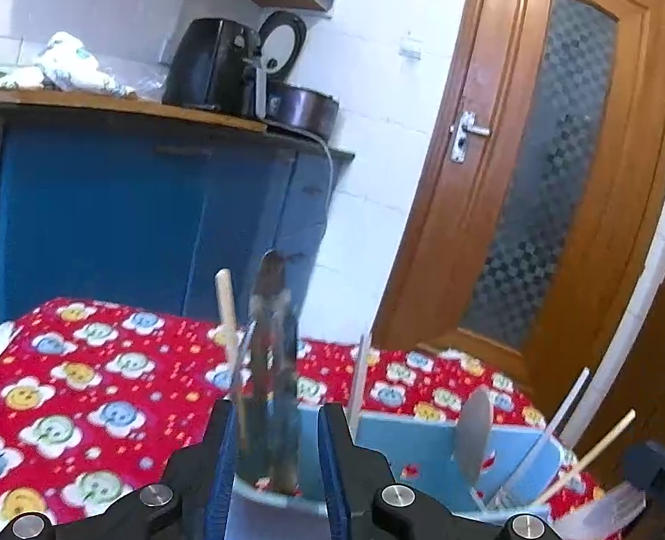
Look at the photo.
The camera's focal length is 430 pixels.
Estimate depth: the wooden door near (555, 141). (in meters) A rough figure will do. 1.26m
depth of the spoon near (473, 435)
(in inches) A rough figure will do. 7in
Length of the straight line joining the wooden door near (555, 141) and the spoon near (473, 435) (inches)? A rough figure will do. 54in
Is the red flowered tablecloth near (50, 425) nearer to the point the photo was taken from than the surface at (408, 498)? Nope
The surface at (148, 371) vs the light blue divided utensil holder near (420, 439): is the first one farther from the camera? Yep
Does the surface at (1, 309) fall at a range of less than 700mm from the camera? Yep
